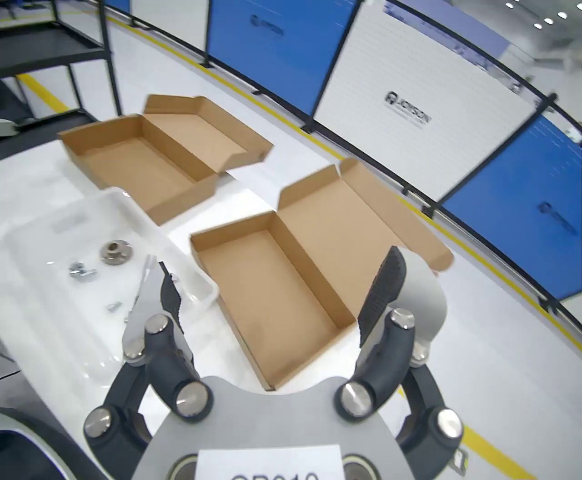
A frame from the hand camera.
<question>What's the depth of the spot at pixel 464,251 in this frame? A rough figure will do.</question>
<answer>64 inches.</answer>
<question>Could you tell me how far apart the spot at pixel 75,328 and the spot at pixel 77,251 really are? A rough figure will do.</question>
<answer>About 6 inches, straight-line.</answer>
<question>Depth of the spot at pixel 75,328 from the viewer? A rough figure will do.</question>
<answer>Looks like 14 inches.</answer>
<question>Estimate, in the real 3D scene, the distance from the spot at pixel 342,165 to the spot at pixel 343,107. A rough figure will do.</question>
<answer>Looks like 54 inches.</answer>
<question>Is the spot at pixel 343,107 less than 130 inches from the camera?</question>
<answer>Yes</answer>
